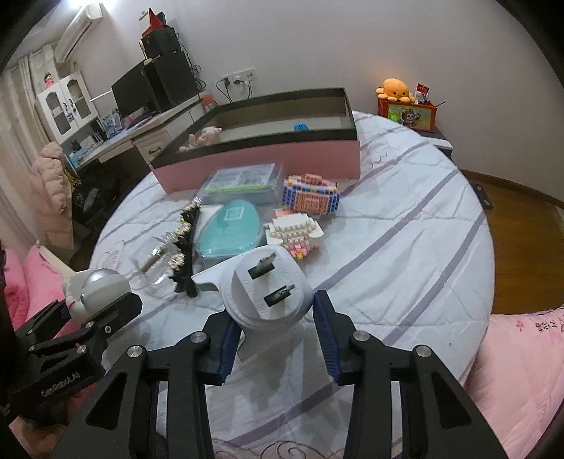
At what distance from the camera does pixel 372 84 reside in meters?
0.942

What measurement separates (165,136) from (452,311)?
1290mm

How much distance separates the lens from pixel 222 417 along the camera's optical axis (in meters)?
0.101

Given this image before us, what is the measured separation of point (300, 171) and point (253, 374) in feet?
0.652

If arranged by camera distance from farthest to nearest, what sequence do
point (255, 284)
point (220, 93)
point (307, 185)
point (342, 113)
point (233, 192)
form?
point (220, 93) → point (342, 113) → point (233, 192) → point (307, 185) → point (255, 284)

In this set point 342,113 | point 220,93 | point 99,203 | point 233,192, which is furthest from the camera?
point 99,203

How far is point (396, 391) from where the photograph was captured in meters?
0.088

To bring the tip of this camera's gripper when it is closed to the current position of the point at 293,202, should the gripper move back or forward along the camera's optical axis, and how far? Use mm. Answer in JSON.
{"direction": "forward", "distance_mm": 50}

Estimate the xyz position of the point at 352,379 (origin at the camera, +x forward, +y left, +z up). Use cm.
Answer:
(6.2, -2.6, -4.8)

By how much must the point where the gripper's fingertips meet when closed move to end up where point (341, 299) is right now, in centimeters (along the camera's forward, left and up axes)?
(1.0, -4.1, -0.2)

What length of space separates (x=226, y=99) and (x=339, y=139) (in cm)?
141.6

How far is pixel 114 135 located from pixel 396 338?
2.494 m

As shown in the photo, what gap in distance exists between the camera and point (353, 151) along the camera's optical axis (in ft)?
0.650

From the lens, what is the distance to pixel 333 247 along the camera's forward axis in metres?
0.169

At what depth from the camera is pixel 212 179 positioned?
0.747 ft

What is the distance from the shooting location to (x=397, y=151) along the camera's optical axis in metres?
0.239

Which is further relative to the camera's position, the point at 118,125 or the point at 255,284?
the point at 118,125

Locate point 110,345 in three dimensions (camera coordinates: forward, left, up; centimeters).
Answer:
(14.5, 16.1, -10.0)

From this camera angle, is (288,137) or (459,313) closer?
(459,313)

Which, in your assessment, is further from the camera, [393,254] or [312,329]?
[393,254]

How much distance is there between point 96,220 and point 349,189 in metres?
2.143

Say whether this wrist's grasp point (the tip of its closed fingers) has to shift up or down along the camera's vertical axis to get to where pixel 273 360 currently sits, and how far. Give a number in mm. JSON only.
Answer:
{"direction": "down", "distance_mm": 37}

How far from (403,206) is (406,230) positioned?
32mm

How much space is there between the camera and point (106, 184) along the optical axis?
142.4cm

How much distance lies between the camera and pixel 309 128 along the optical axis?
12.91 inches

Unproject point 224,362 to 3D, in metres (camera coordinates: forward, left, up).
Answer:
(0.069, 0.020, -0.044)

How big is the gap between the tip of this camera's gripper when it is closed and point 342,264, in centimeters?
5.7
